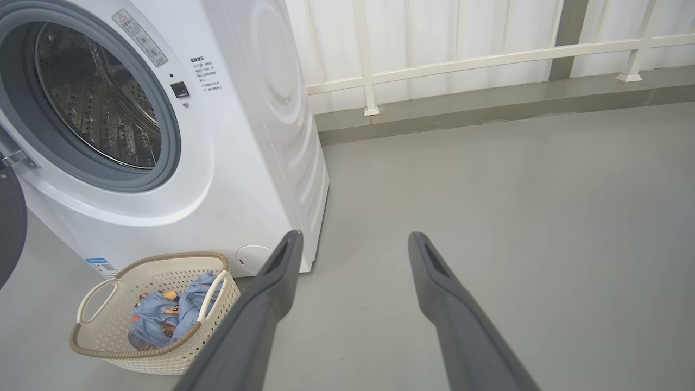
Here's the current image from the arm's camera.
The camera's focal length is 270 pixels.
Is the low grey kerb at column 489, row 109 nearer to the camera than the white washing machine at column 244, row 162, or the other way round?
the white washing machine
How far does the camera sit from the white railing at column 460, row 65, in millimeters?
1110 millimeters
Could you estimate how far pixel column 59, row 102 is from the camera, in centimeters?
51.7 centimeters
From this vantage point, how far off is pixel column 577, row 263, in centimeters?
53.6 centimeters
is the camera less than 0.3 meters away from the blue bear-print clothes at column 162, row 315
nope
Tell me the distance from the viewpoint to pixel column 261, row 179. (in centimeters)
47.6 centimeters
